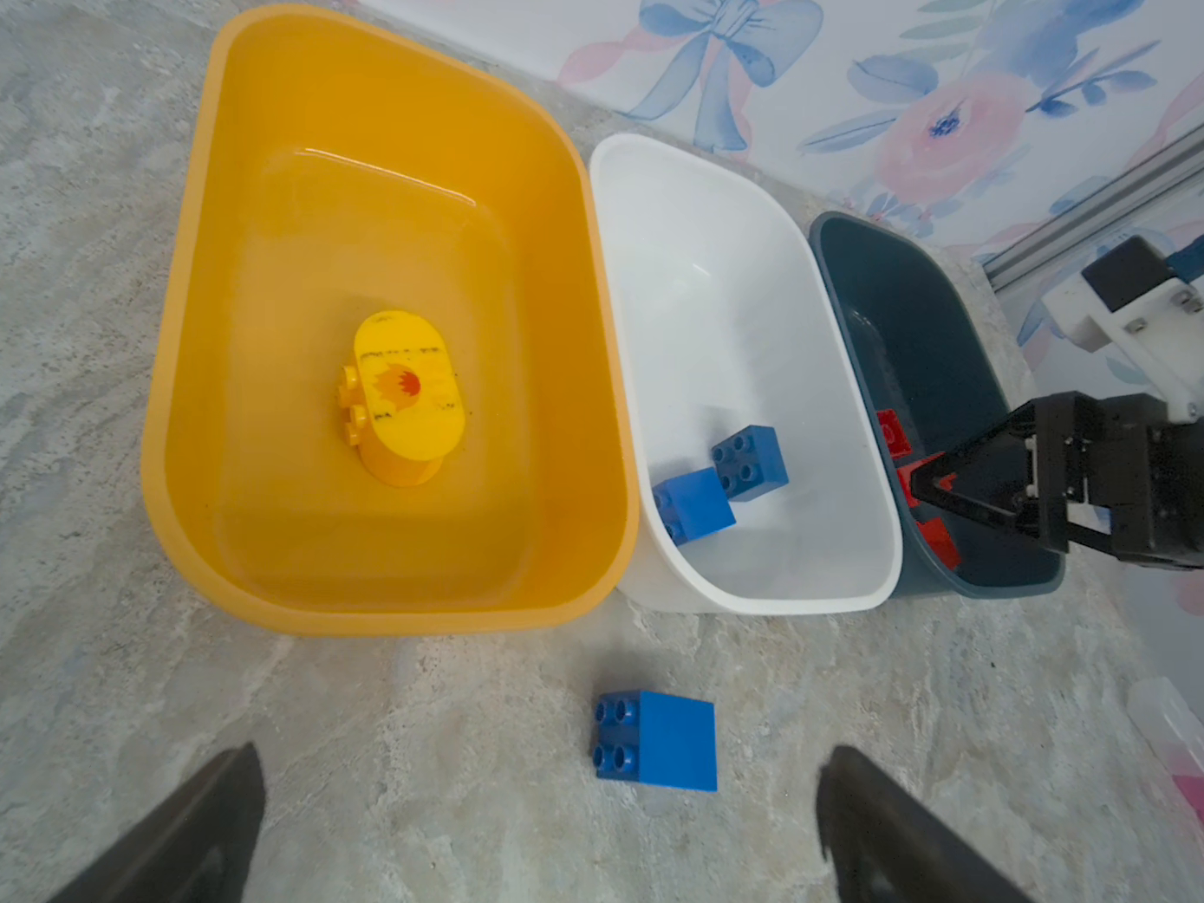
Prompt: Should a claim that the blue block at pixel <653, 747> takes up less space than the yellow tub at pixel <387, 184> be corrected?
Response: no

Prompt: Which would leave more of the scene visible when the robot holds it up to its camera, the blue block at pixel <653, 747> or the yellow tub at pixel <387, 184>?
Response: the blue block

